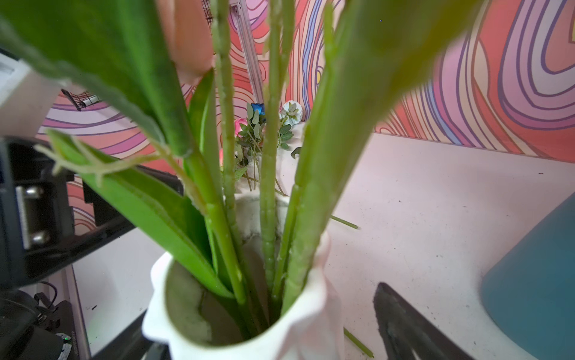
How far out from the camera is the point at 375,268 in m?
0.301

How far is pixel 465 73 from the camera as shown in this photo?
1.403 ft

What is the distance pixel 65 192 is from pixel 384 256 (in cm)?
36.1

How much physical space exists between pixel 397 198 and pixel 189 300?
406 mm

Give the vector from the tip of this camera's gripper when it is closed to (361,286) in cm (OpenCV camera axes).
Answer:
(11.9, 9.0, 19.1)

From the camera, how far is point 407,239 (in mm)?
322

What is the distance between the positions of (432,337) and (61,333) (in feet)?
1.593

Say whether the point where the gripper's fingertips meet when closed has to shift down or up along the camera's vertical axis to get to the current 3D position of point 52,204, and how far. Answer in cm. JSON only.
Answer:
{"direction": "up", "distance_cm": 3.9}

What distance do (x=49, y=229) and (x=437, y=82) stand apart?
650 millimetres

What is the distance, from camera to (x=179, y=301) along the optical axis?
0.241ft

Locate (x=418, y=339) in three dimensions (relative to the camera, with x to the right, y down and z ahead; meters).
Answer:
(0.049, 0.051, 0.069)

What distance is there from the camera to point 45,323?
0.324 metres

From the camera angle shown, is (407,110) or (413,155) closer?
(413,155)

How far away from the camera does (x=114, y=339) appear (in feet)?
0.200

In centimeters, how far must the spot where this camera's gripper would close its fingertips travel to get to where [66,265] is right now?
11.6

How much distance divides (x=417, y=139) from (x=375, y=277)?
396mm

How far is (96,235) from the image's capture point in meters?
0.117

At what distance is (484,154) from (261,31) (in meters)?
0.692

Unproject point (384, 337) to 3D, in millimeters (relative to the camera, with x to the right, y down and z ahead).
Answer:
(48, 66, 90)

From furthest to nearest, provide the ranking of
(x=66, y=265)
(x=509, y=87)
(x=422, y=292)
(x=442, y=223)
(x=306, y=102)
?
(x=306, y=102) > (x=509, y=87) > (x=442, y=223) > (x=422, y=292) > (x=66, y=265)

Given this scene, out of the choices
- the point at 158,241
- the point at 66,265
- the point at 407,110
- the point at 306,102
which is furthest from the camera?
the point at 306,102

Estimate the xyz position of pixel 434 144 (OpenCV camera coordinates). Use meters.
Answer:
(0.377, -0.079, 0.482)

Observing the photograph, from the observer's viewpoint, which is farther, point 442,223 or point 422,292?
point 442,223

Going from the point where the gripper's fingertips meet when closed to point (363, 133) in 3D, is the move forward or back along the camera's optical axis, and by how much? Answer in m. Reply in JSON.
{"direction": "back", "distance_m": 0.048}

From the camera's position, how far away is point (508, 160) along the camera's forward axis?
400mm

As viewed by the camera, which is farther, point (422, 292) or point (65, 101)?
point (65, 101)

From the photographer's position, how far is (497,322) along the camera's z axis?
8.65 inches
